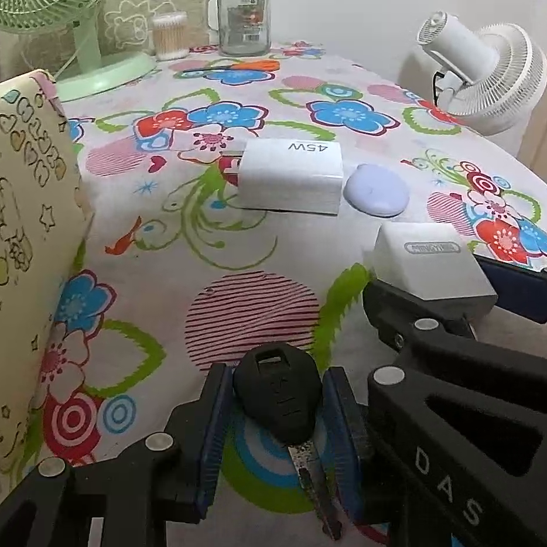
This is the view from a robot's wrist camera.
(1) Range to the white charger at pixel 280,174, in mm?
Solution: ~181 millimeters.
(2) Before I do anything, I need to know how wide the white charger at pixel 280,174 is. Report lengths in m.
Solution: ~0.055 meters.
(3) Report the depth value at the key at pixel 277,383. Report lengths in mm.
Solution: ~121 millimeters.
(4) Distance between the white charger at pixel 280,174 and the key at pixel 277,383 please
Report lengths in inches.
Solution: ~4.3 inches.
